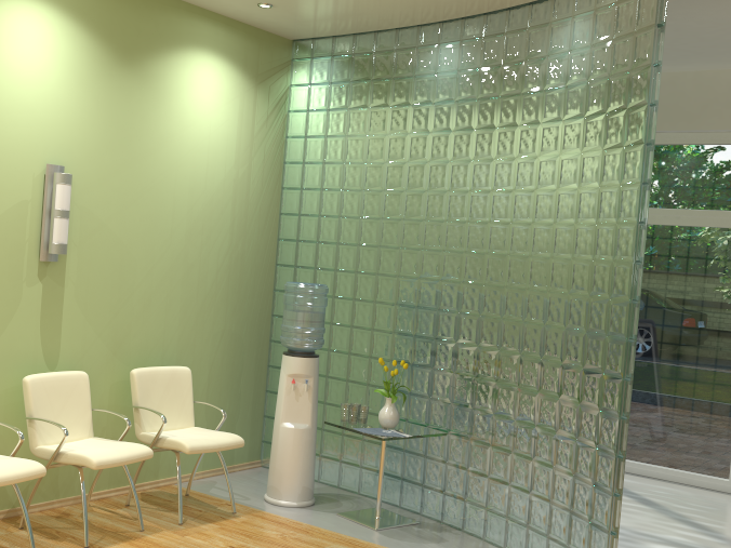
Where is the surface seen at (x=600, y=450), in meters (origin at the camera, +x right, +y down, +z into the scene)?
(1.24, 0.93, 5.12)

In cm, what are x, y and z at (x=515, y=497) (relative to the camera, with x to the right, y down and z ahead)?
(90, 135, 583)

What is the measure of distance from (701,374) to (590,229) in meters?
3.51

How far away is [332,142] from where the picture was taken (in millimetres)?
7205

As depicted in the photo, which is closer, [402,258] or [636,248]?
[636,248]

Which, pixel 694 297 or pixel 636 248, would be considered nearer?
pixel 636 248

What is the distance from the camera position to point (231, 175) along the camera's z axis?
7004 millimetres

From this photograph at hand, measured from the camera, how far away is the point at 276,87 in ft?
24.1

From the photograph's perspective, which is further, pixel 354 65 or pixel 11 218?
pixel 354 65

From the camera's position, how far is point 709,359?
27.1 feet

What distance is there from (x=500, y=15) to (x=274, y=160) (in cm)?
211

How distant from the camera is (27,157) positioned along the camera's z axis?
553 centimetres

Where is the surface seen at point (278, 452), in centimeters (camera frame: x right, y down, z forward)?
(-59, 121, 644)

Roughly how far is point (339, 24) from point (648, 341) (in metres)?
3.95

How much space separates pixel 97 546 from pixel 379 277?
107 inches

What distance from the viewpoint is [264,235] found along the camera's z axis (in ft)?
24.2

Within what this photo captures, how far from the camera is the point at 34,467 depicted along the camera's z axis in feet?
16.0

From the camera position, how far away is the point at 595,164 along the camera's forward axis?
5.38 m

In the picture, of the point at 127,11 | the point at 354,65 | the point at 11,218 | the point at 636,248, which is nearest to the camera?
the point at 636,248

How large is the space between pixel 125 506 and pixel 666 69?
5666 millimetres

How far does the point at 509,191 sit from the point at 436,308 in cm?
97

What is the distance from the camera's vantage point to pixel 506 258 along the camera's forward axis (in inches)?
237

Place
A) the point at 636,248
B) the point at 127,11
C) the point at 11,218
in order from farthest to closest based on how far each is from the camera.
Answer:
the point at 127,11
the point at 11,218
the point at 636,248
